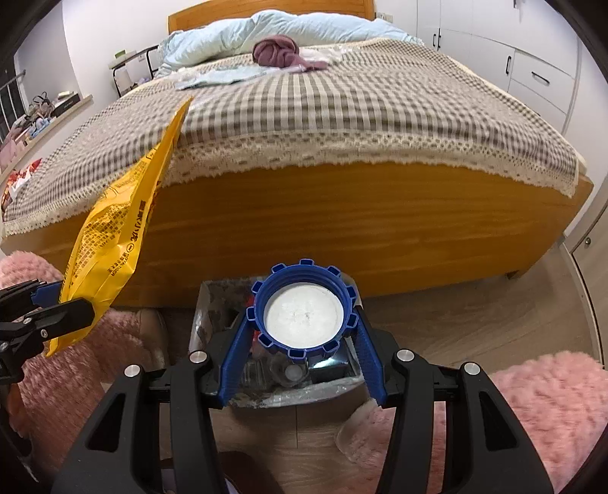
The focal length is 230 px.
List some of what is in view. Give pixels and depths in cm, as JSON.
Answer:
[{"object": "blue bottle cap", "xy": [304, 309], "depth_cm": 11.7}]

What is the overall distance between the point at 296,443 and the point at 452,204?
20.22 inches

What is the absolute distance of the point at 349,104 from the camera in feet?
0.61

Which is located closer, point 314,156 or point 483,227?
point 314,156

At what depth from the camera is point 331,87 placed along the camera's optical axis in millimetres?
206

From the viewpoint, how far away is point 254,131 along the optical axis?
0.19m

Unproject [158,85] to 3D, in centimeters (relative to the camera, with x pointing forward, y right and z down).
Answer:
(54.7, -50.5, -58.5)

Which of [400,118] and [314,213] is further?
[314,213]

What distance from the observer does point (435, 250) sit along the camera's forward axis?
13.56 inches

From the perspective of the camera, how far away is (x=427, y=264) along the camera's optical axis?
0.38 m

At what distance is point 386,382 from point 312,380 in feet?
1.11

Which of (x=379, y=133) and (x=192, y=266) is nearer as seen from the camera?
(x=379, y=133)

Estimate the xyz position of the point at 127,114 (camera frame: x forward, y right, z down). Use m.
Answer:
(0.264, -0.299, -0.234)

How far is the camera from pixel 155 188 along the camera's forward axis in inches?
5.16

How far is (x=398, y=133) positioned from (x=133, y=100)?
2.508ft

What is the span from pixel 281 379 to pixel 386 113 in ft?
1.40

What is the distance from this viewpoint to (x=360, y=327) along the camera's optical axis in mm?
97

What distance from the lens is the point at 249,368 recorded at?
1.224ft
